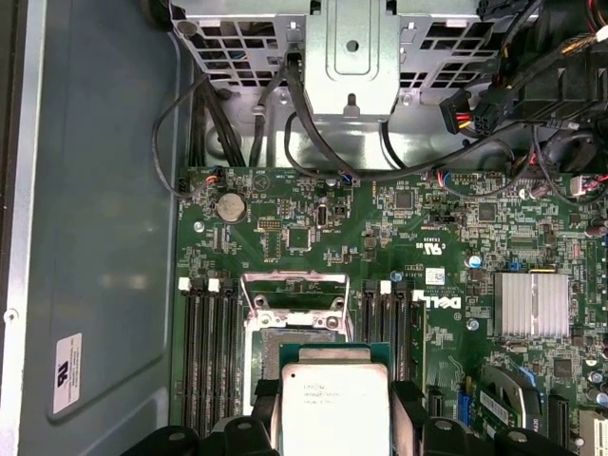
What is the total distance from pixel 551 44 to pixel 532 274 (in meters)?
0.14

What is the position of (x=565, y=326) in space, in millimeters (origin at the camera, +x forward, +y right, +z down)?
(246, 173, 62)

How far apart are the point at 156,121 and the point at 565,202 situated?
28.4 cm

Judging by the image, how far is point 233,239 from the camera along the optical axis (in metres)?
0.27

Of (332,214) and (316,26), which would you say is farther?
(332,214)

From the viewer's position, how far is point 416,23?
0.20 metres

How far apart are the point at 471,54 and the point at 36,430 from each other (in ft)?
0.95

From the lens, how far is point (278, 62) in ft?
0.80

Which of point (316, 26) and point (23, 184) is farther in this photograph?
point (316, 26)

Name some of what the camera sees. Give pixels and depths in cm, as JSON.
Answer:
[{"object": "flat square chip", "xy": [332, 408], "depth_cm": 14.3}, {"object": "square metal-framed socket", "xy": [295, 328], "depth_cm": 26.2}]

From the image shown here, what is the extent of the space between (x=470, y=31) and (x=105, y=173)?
0.682 feet

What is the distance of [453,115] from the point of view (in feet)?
0.75

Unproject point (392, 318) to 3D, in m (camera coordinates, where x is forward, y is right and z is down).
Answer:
(0.259, 0.061, 0.059)

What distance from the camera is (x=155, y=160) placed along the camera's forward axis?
0.24 m

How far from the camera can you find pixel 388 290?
0.24 metres

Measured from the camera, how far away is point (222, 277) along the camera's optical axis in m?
0.27

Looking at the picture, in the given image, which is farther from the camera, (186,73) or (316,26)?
(186,73)

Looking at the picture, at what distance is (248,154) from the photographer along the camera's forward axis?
29.0cm
